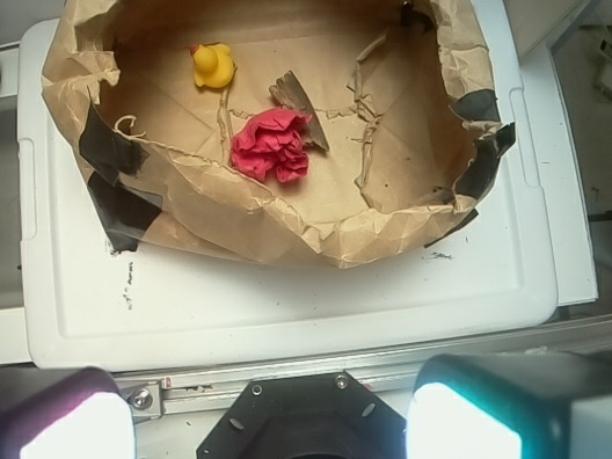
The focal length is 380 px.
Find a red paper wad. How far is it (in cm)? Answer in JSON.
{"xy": [271, 145], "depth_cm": 25.5}
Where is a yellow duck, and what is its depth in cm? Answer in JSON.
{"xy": [211, 66], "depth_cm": 28.5}
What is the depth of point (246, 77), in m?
0.304
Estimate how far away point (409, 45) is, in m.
0.294
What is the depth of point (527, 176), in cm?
29.2
